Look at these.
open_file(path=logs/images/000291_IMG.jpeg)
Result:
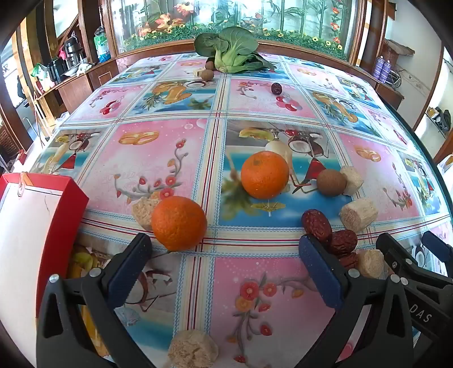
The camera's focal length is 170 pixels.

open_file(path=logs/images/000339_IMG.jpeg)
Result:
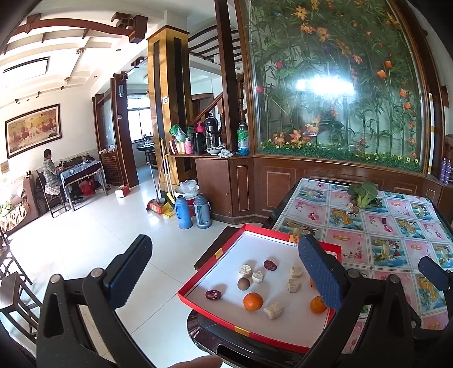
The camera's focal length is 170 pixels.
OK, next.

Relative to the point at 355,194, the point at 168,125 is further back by 1.354 m.
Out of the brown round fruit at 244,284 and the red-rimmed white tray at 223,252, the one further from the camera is the red-rimmed white tray.
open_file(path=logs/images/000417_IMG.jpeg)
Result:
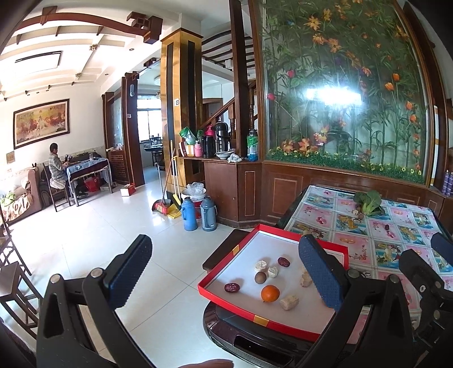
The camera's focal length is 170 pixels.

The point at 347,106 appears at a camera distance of 1.072 m.
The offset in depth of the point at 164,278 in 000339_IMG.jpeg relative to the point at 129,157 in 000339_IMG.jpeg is -1.938 m.
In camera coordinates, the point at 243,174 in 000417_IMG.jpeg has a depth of 1.612 m.
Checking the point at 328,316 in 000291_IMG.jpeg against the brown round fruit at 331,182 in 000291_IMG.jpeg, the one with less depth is the point at 328,316 in 000291_IMG.jpeg.
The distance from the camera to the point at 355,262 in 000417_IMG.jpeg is 0.309 m.
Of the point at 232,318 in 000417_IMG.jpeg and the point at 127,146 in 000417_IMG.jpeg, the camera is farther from the point at 127,146 in 000417_IMG.jpeg.
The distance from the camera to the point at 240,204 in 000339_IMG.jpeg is 1.718 m.
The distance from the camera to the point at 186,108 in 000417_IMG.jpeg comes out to 1.911 m.
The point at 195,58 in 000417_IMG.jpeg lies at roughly 1.820 m from the camera.
